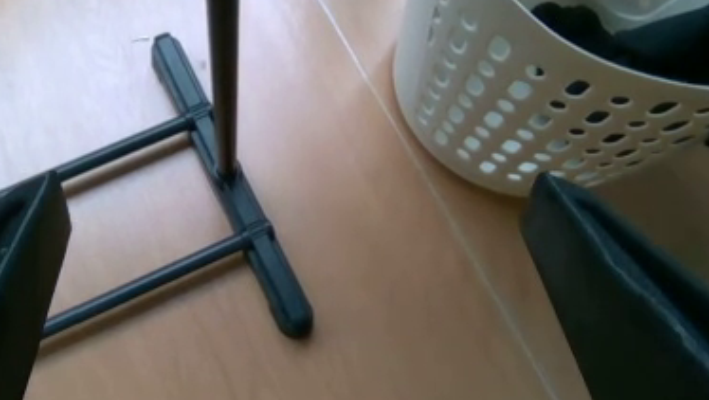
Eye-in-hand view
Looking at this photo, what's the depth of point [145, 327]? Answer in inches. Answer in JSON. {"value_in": 27.6}
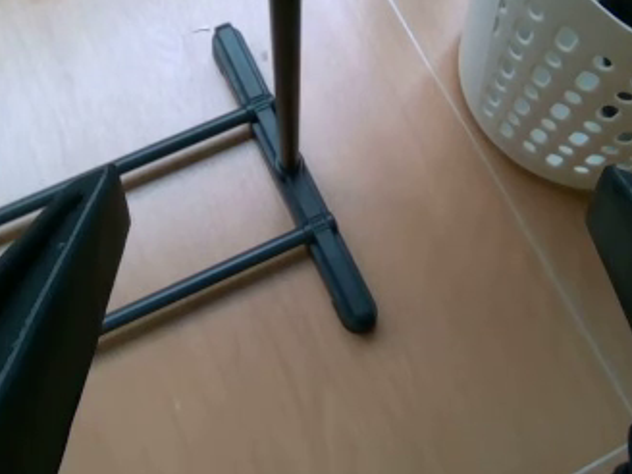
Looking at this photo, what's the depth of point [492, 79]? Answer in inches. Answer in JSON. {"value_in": 27.1}
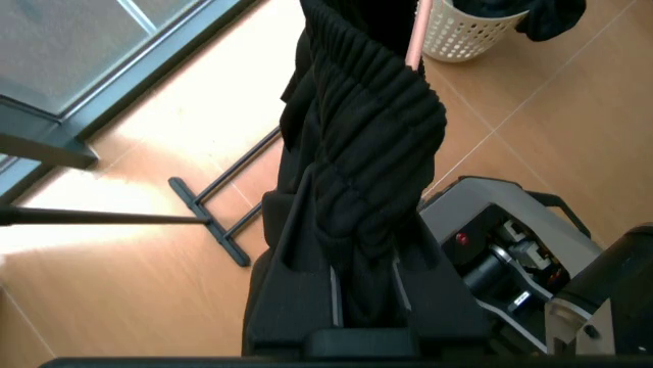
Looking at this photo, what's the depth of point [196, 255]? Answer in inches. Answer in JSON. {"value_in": 47.1}
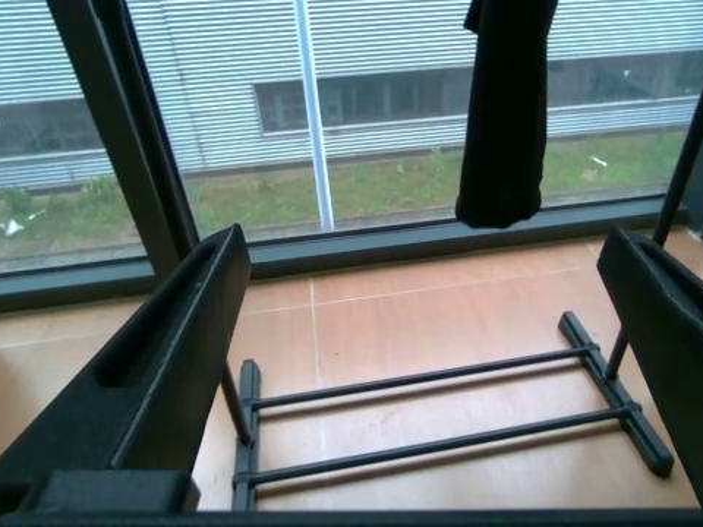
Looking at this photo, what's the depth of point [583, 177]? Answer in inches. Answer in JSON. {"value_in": 54.9}
